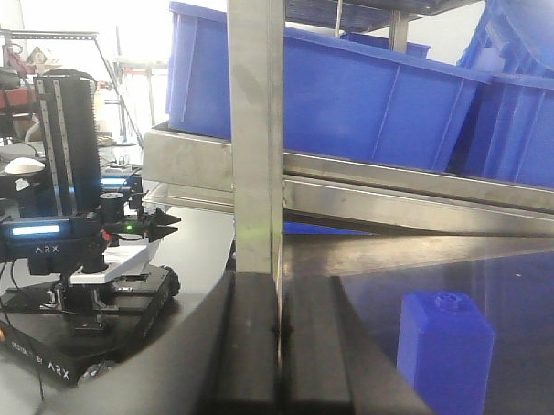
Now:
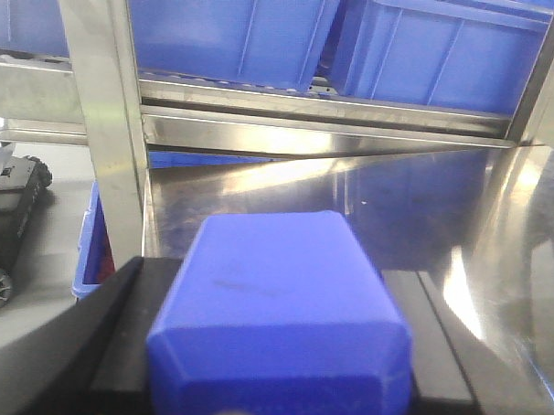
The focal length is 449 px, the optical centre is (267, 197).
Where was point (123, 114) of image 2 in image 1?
[268, 178]
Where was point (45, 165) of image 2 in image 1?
[176, 275]
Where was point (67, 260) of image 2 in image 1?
hidden
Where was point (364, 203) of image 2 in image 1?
[518, 275]
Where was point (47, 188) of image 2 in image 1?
[174, 297]
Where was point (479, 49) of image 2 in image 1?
out of view
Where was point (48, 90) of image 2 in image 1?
[207, 159]
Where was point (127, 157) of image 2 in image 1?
[265, 220]
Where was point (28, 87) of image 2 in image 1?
[191, 156]
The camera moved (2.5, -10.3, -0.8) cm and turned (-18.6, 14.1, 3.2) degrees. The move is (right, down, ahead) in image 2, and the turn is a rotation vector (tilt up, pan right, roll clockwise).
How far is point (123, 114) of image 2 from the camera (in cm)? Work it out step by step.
In image 1: (268, 178)
Lens distortion: small
Without the rotation = (268, 178) rotated by (18.6, -14.1, -3.2) degrees = (145, 24)
Disparity in y = 24 - 114 = -90 px
Pixels from centre = 24 - 197 = -173 px
Depth = (focal length · move down - pixels from centre · move ahead) / disparity = (449 · (-10.3) - (-173) · (-0.8)) / (-90) = (-4624.7 - 138.4) / (-90) = -4763.1 / (-90) = 52.9 cm
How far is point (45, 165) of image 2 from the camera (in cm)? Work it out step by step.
In image 1: (176, 275)
Lens distortion: small
Without the rotation = (176, 275) rotated by (18.6, -14.1, -3.2) degrees = (53, 136)
Disparity in y = 136 - 165 = -29 px
Pixels from centre = 136 - 197 = -61 px
Depth = (focal length · move down - pixels from centre · move ahead) / disparity = (449 · (-10.3) - (-61) · (-0.8)) / (-29) = (-4624.7 - 48.8) / (-29) = -4673.5 / (-29) = 161.2 cm
